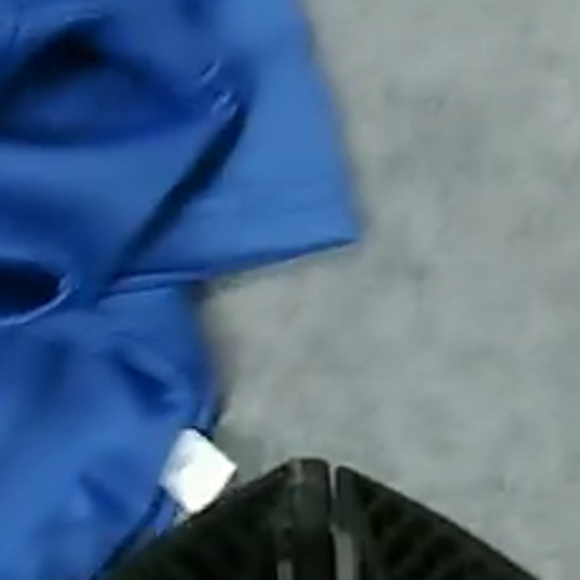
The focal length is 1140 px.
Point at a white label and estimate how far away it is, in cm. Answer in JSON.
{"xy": [200, 470], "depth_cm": 25.9}
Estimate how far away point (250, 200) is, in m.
0.264
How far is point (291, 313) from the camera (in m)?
0.268
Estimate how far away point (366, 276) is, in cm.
26.8
